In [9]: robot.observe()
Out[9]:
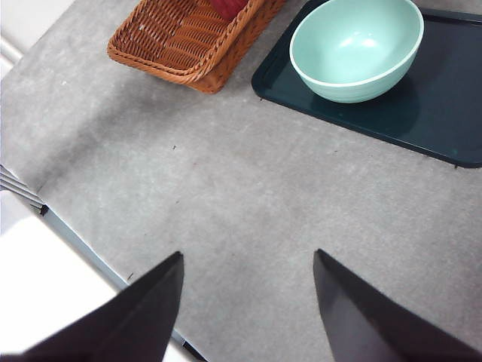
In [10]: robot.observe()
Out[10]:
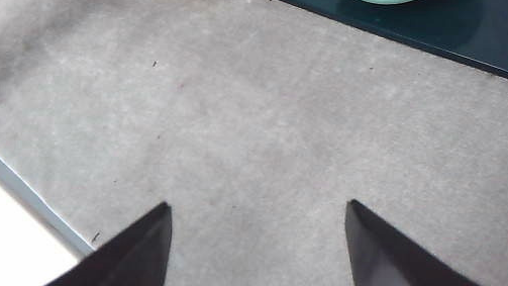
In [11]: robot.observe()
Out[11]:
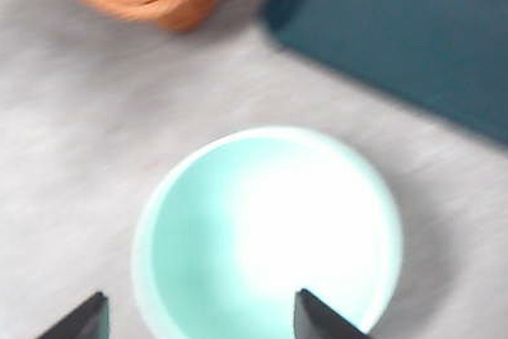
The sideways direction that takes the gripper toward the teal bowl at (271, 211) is right.
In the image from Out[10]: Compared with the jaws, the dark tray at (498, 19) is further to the right in the image.
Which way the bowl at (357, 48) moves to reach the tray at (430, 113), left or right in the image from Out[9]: right.
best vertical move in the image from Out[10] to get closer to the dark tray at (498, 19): up
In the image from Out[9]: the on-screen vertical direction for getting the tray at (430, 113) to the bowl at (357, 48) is up
